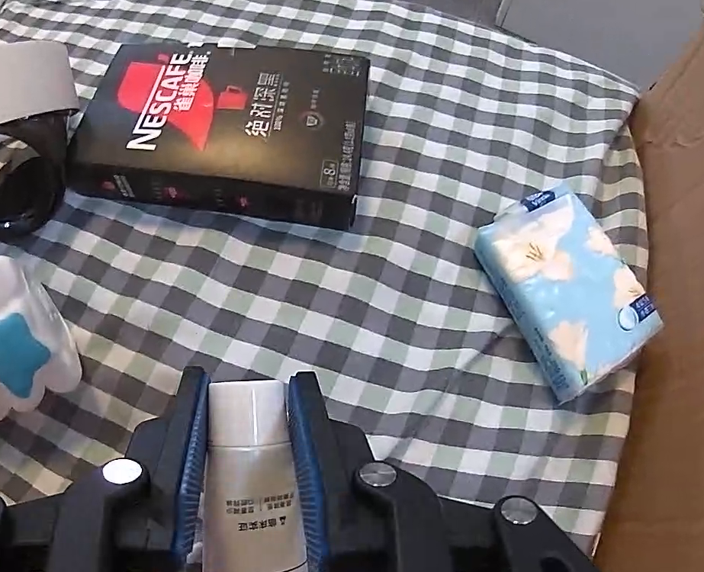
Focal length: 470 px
How far from the camera would you say the point at (176,375) is? -> 15.7 cm
closer one? the point at (599,480) / the point at (621,174) -> the point at (599,480)
In this picture, how far from the camera is the point at (591,216)? -> 17.9 cm
From this vantage point, how far off is the point at (487,473)? -> 15.8 cm
Given 30 cm, is the point at (56,63) nearer the camera than that? -> yep
How long would a straight line from the point at (591,216) to the point at (157,394) be? -> 18.5 cm
Tell me how far into the scene the point at (157,394) sits, measured from the camera. -> 15.4 cm
